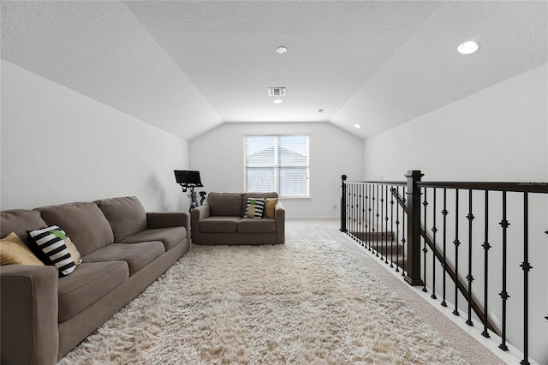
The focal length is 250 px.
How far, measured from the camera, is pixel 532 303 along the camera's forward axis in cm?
265

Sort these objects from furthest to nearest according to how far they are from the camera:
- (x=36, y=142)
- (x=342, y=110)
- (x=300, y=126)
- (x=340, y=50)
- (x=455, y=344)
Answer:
(x=300, y=126) > (x=342, y=110) > (x=340, y=50) > (x=36, y=142) > (x=455, y=344)

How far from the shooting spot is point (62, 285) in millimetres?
1585

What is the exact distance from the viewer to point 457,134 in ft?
11.5

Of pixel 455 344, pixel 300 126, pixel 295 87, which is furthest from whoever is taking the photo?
pixel 300 126

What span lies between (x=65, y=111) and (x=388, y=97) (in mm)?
4350

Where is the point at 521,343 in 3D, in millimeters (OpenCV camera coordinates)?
(2835, 1843, 2920)

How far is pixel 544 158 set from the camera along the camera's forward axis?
2436mm

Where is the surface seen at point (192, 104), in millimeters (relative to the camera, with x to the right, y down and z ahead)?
(-1505, -1427, 4684)

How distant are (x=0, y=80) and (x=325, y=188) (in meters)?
5.98

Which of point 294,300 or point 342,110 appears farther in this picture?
point 342,110

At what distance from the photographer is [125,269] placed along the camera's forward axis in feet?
6.81

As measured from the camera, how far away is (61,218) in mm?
2260

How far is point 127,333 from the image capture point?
1.74 m

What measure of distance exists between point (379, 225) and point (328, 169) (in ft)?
6.37

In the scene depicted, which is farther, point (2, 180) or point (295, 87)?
point (295, 87)

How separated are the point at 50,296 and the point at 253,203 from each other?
3.18m

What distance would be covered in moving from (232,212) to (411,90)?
11.3 ft

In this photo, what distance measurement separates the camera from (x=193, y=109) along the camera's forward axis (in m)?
4.90

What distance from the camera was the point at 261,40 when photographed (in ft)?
9.23

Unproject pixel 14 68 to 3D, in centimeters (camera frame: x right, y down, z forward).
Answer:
(-228, -100, 224)

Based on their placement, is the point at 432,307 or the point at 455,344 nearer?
the point at 455,344

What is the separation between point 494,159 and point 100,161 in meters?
4.86
